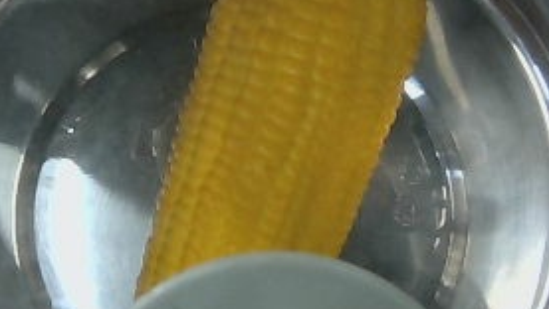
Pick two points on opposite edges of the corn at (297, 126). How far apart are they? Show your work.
True span ≈ 4.8 cm
Opposite edges: (188, 94), (378, 150)
Span in pixels = √((378 - 188)² + (150 - 94)²) = 198 px
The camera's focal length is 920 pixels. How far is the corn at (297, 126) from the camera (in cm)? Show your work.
Distance = focal length · true span / span in pixels = 920 · 4.8 / 198 = 22.3 cm
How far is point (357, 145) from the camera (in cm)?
21.5
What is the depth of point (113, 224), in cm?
28.1
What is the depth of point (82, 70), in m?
0.267
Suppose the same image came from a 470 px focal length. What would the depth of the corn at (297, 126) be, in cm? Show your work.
Distance = focal length · true span / span in pixels = 470 · 4.8 / 198 = 11.4 cm
